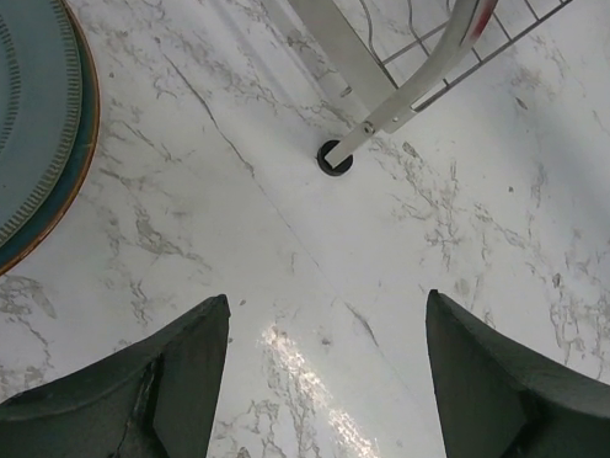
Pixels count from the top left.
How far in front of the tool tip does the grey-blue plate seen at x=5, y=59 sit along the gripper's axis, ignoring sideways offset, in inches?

5.4 in or so.

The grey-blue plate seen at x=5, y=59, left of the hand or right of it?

Left.

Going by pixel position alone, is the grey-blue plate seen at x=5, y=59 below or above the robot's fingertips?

The grey-blue plate seen at x=5, y=59 appears above the robot's fingertips in the photo.

